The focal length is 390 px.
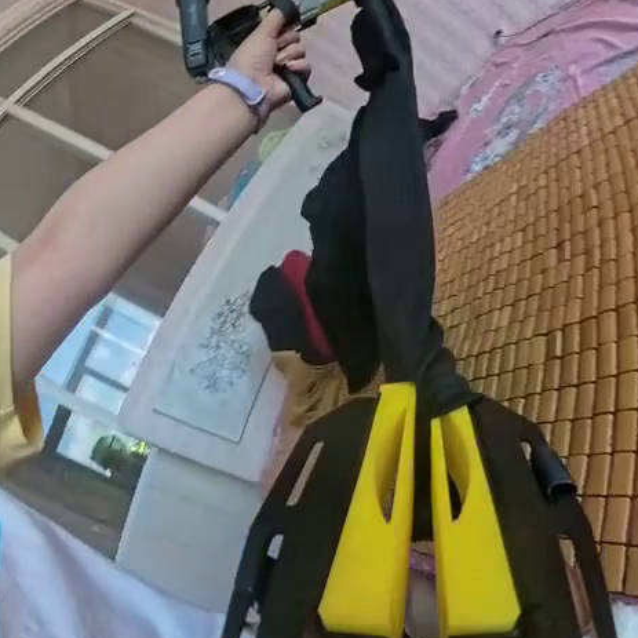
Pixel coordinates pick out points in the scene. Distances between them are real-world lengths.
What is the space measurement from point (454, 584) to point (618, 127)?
711 millimetres

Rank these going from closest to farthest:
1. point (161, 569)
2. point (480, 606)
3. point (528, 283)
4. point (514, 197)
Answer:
1. point (480, 606)
2. point (528, 283)
3. point (514, 197)
4. point (161, 569)

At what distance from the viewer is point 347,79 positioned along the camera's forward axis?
1.997 metres

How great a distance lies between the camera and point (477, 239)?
2.352 feet

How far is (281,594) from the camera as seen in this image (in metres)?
0.057

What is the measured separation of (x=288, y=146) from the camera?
1.977 meters

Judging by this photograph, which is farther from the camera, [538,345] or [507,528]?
[538,345]

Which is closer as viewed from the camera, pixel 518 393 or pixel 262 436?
pixel 518 393

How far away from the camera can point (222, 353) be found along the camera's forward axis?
1549 millimetres

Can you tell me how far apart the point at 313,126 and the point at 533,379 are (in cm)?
204.0

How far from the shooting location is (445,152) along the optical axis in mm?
1263

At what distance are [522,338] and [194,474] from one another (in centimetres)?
139.9

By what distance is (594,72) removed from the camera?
611 millimetres

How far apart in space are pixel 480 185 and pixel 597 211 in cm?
45.3

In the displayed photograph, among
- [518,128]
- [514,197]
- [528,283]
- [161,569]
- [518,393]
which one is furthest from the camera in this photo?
[161,569]

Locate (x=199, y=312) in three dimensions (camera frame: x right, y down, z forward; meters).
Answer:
(-0.495, -0.037, 1.591)

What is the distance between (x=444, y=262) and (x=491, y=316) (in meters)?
0.266

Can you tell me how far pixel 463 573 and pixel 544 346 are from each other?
43.3 cm

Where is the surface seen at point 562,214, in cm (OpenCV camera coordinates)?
(35.7, -17.4, 49.9)

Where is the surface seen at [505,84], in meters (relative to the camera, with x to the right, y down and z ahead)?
(0.575, -0.835, 1.107)

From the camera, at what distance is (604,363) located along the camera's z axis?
31.2 centimetres

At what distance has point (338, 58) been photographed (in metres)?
1.914

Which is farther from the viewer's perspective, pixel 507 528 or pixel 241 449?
pixel 241 449
